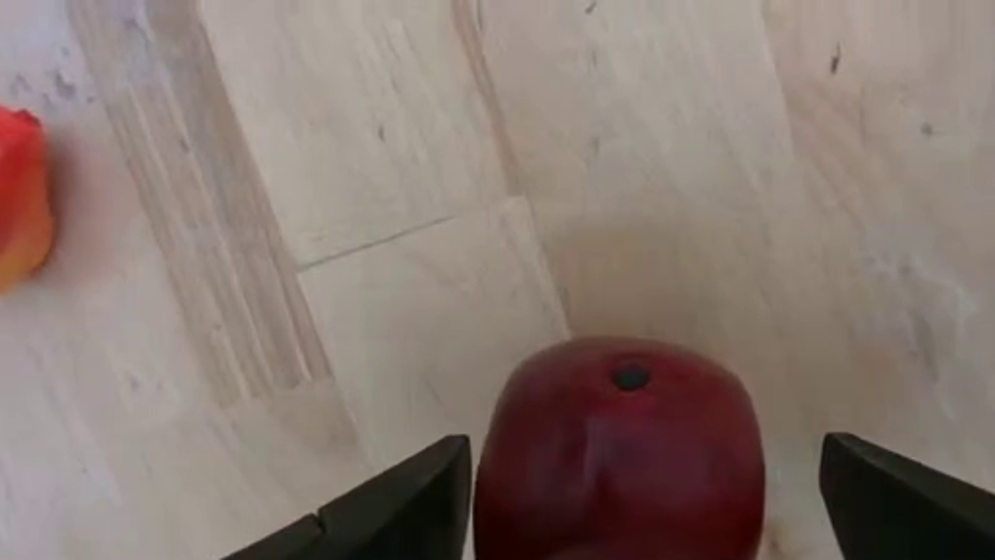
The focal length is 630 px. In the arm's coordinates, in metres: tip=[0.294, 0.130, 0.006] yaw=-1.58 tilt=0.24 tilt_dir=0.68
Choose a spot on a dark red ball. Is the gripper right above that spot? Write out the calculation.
Dark red ball: at (620, 495)
Going straight down, the gripper lands at: (644, 457)
Offset right in the picture ≈ -0.001 m
Offset up in the picture ≈ 0.007 m (as if seen from straight overhead; perspective puts the point's pixel below the landing spot)
Picture right, in the arm's axes = (cos(yaw), sin(yaw)) = (cos(-1.58), sin(-1.58)) = (-0.009, -1.000)
Picture up, in the arm's axes = (-sin(yaw), cos(yaw)) = (1.000, -0.009)
Move = offset right · picture right + offset up · picture up = -0.001 · (-0.009, -1.000) + 0.007 · (1.000, -0.009) = (0.007, 0.001) m
Goal = tip + move = (0.294, 0.130) + (0.007, 0.001) = (0.301, 0.131) m
Length of the move = √(0.007² + 0.001²) = 0.007 m
Lined up (within 0.02 m)? 0.007 < 0.02, so yes
